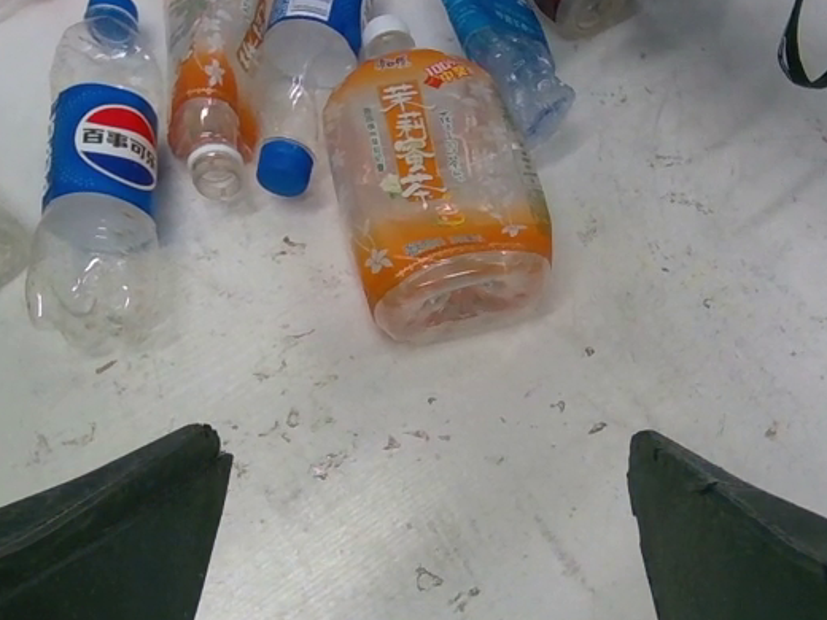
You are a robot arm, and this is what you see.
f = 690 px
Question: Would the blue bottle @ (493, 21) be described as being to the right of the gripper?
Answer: Yes

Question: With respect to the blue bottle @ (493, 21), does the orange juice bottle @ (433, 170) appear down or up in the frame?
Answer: Down

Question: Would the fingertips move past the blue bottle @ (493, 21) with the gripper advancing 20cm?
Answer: No

